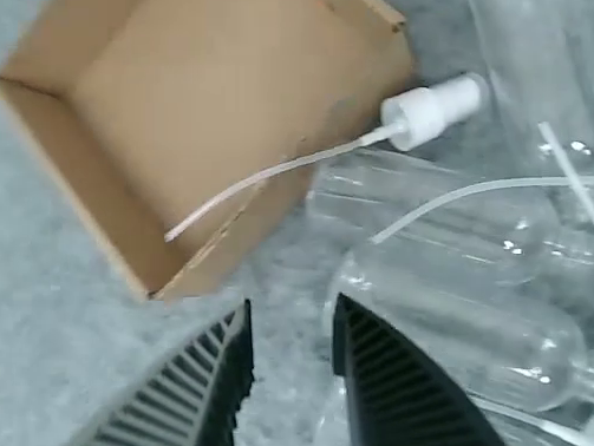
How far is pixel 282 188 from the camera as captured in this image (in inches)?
9.75

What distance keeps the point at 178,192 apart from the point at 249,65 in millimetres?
80

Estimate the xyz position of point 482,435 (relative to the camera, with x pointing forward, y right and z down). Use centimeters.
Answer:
(8.1, 2.8, 3.2)

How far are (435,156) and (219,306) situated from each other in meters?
0.133

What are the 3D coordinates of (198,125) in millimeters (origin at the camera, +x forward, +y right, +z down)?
(299, -55, -54)

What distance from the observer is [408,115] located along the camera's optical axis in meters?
0.233

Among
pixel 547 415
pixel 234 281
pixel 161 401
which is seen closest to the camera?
pixel 161 401

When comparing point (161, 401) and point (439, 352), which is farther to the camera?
point (439, 352)

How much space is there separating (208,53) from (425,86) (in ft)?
0.406

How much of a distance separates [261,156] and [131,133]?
0.279 ft

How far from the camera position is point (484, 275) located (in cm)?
23.7

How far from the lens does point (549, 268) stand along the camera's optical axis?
22.9 cm

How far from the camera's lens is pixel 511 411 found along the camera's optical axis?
0.226 m

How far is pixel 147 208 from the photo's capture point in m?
0.302

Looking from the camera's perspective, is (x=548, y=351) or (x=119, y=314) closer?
(x=548, y=351)

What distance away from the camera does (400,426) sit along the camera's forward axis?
8.5cm

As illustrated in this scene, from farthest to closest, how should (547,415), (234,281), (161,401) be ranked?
(234,281) > (547,415) > (161,401)

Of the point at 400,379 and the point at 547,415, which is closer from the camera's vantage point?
the point at 400,379

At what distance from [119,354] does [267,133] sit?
0.148 metres

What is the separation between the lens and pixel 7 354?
1.065ft

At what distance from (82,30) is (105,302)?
0.515 feet

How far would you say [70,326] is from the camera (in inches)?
12.27

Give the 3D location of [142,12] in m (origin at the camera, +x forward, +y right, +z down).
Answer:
(0.323, -0.093, -0.126)
